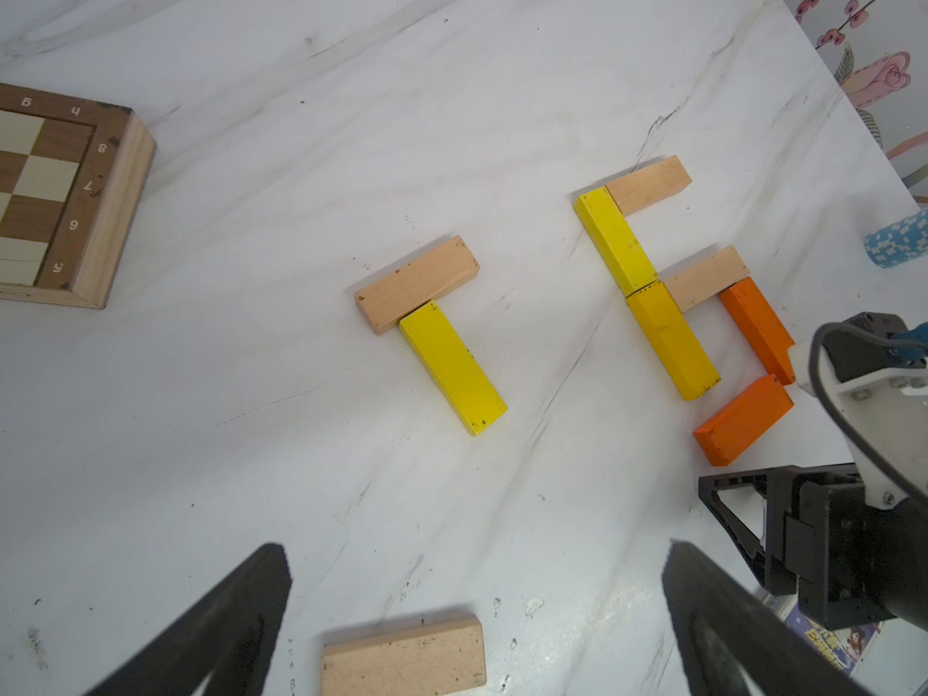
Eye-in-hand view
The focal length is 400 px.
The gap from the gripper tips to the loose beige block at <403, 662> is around 17 cm.
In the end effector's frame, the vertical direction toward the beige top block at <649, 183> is up.
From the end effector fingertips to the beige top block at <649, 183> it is 35 cm.
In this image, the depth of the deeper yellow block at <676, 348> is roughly 31 cm.
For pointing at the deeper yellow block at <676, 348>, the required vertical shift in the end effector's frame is down.
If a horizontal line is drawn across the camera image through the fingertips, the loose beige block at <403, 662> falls below it.
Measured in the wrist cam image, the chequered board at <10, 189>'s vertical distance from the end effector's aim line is 6 cm up.
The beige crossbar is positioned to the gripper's right.
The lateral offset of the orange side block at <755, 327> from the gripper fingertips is 23 cm right.
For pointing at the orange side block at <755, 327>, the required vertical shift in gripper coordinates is down.
